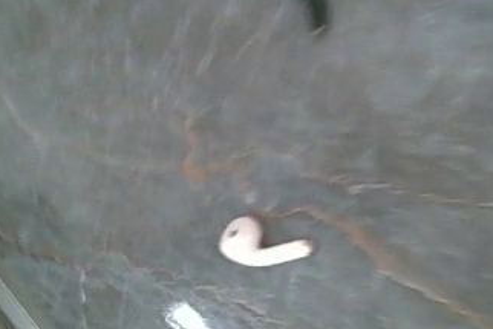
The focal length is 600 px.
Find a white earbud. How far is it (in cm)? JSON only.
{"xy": [242, 236], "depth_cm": 22.0}
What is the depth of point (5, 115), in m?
0.269
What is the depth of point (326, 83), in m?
0.222
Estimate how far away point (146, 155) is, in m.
0.242
